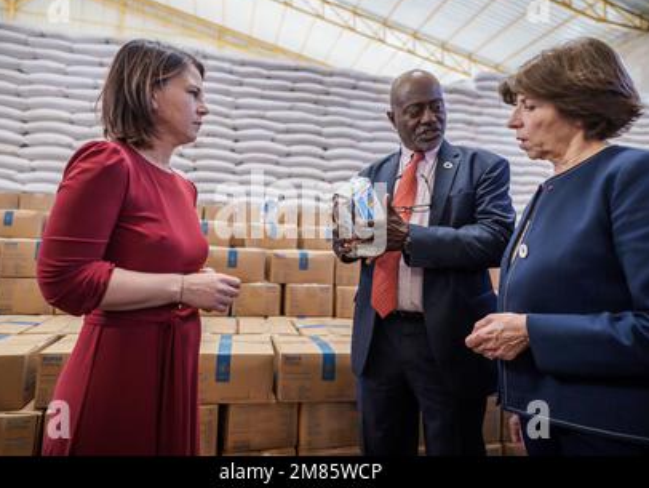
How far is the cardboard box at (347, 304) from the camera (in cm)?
229.9
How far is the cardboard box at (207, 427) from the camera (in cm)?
129.7
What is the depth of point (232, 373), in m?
1.327
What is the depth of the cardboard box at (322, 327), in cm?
195.1
